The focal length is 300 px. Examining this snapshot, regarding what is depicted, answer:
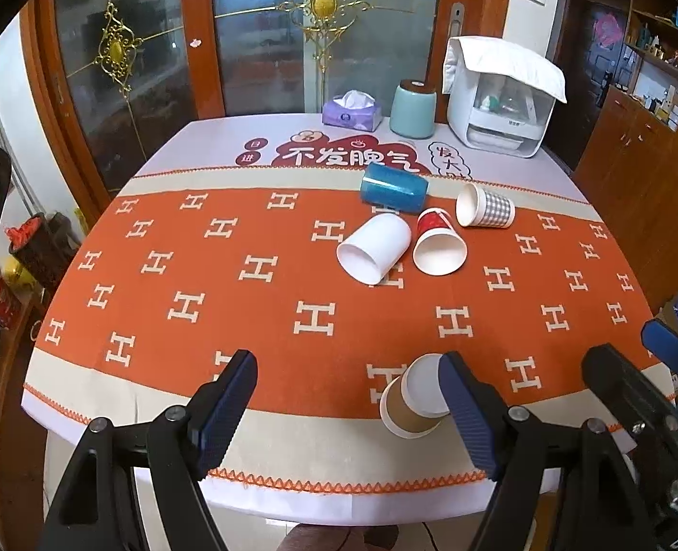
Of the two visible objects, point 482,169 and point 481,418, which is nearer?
point 481,418

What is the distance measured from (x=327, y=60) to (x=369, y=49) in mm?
125

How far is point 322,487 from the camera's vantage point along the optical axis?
23.8 cm

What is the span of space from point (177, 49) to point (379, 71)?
65.6cm

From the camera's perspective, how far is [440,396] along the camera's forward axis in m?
0.22

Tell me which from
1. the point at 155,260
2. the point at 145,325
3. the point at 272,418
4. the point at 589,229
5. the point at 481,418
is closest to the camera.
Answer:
the point at 481,418

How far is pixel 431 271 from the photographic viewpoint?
40.6 centimetres

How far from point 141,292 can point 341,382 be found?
0.32 m

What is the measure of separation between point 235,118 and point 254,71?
160 millimetres

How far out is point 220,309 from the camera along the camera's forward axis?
0.36 m

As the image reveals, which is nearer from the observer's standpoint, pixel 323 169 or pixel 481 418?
pixel 481 418

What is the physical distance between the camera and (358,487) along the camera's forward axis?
0.24 m

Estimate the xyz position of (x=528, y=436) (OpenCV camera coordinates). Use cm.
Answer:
(5.3, 4.6, 6.1)

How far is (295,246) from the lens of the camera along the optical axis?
0.43 m

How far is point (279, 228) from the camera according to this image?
459mm

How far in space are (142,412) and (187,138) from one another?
0.72m

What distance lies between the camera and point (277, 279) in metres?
0.40

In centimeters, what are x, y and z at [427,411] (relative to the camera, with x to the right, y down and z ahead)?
(7.2, 11.2, 21.5)

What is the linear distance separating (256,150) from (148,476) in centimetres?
65.3

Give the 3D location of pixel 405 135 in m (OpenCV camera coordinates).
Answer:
(0.167, -0.359, 0.681)

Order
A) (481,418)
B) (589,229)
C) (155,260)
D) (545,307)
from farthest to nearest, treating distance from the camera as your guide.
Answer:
(589,229), (155,260), (545,307), (481,418)

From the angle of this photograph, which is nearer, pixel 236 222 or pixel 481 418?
pixel 481 418

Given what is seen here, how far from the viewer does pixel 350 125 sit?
691mm
